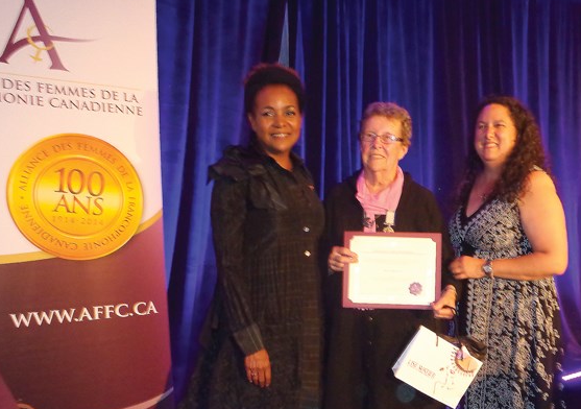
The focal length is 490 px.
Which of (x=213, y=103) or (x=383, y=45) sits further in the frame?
(x=383, y=45)

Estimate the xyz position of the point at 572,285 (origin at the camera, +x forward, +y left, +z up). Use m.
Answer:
(4.65, -2.71, -0.78)

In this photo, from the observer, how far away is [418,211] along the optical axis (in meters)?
1.99

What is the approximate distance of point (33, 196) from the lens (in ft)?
7.22

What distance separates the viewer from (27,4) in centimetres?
216

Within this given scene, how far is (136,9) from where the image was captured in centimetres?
240

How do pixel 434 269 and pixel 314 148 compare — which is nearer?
pixel 434 269

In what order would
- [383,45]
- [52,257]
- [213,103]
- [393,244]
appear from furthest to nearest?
[383,45], [213,103], [52,257], [393,244]

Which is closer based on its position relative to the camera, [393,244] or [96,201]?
[393,244]

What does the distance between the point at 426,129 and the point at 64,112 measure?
2.55 m

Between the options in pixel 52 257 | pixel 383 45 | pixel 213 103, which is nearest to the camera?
pixel 52 257

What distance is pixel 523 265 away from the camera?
1.96 meters

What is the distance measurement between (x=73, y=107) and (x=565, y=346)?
4.56 meters

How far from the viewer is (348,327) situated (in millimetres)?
1941

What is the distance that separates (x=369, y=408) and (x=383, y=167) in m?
0.96

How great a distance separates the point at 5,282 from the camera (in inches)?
86.4

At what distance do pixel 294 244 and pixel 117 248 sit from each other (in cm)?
107

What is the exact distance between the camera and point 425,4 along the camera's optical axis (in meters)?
3.69

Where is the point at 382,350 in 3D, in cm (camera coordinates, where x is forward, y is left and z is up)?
(192, -36, -58)

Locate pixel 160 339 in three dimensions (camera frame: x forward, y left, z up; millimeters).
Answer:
(2543, 674, -699)

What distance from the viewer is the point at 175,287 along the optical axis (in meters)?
2.91

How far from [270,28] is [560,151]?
10.2 feet

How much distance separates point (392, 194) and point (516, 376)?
900 mm
